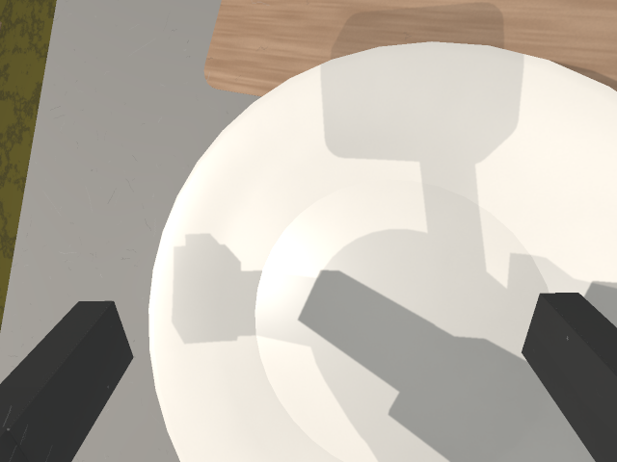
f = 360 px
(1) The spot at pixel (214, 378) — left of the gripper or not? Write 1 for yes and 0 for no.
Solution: 1
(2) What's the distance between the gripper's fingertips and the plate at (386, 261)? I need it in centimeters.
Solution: 4.5 cm
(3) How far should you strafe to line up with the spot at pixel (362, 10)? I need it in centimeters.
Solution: right 1.6 cm
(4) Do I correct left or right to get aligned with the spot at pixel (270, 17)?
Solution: left
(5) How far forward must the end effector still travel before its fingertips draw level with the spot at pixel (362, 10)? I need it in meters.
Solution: 0.094 m
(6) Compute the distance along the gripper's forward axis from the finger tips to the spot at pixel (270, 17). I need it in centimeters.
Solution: 11.0 cm
